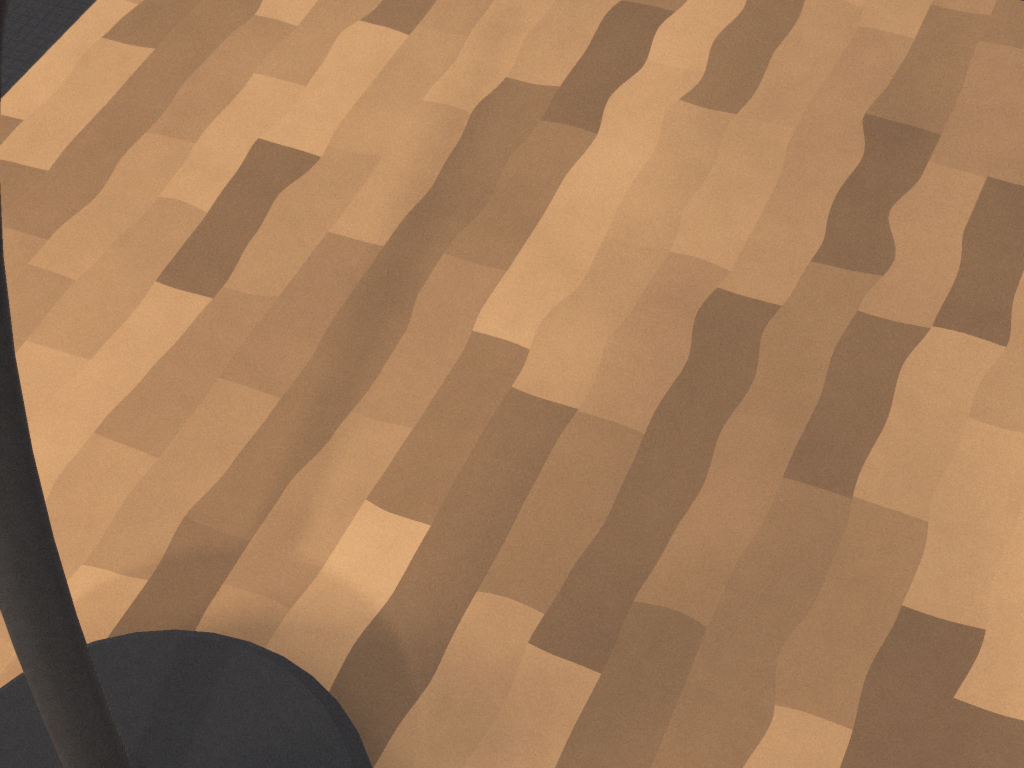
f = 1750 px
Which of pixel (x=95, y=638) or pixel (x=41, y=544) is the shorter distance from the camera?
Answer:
pixel (x=41, y=544)
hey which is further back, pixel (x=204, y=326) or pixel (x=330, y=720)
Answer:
pixel (x=204, y=326)
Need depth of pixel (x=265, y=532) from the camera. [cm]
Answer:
54.8 centimeters
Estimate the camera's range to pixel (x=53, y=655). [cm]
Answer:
38.5 centimeters
